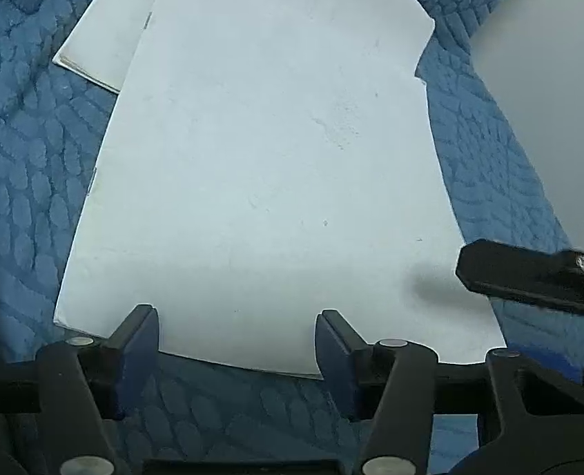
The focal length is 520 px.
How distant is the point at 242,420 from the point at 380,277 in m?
0.096

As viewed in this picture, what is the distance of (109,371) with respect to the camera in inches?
3.78

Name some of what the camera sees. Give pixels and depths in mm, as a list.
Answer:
- top booklet (271,189): 228 mm

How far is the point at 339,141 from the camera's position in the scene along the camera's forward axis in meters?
0.261

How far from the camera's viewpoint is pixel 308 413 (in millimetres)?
196

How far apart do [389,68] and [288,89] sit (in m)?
0.091

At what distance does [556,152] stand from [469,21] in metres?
0.150

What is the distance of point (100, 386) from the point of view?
0.301 ft

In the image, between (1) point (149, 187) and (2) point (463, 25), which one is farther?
(2) point (463, 25)

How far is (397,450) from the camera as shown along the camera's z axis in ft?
0.222

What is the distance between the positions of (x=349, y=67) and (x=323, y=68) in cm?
2.1

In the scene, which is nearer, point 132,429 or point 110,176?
point 132,429

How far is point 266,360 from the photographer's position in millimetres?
196

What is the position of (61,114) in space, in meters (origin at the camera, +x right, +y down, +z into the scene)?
(-0.095, -0.050, 0.194)

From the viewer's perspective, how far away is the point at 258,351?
0.196 meters

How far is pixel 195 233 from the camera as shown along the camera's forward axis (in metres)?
0.201

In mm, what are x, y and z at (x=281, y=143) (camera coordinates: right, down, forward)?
(-5, -44, 240)

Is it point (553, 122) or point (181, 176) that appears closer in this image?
point (181, 176)
